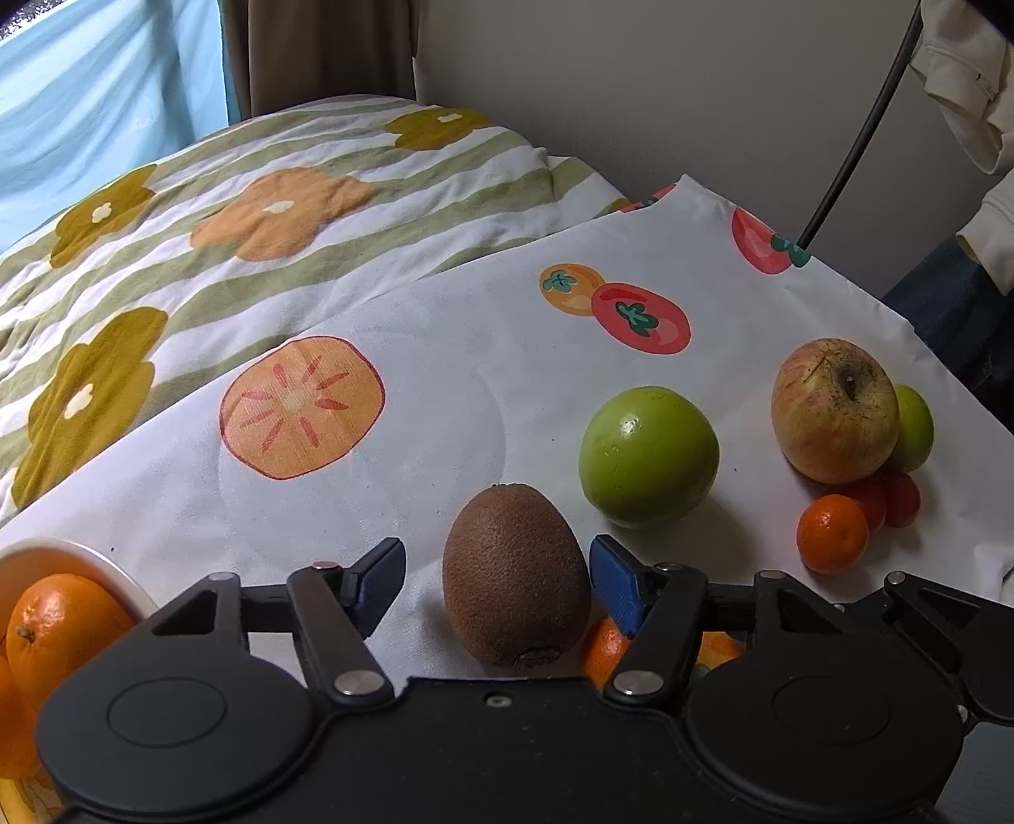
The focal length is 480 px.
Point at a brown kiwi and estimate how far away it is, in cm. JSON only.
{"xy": [515, 574], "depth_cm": 14.1}
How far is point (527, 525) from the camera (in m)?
0.15
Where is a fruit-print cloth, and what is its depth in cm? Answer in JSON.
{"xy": [444, 419], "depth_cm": 21.3}
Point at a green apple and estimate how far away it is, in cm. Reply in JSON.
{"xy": [648, 457], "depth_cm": 16.1}
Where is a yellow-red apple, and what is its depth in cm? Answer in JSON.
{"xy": [835, 409], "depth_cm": 17.4}
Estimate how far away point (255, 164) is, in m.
0.69
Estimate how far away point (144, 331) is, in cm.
45.4
